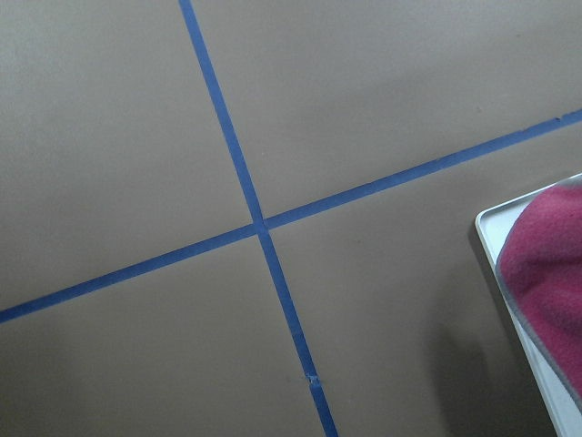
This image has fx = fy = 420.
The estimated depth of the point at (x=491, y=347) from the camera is 34.9 centimetres.
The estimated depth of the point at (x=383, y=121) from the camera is 36.0 centimetres.
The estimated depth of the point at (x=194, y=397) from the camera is 35.2 centimetres.
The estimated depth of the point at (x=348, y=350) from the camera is 35.1 centimetres.
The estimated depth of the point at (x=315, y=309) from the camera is 35.4 centimetres.
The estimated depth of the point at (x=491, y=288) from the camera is 35.1 centimetres.
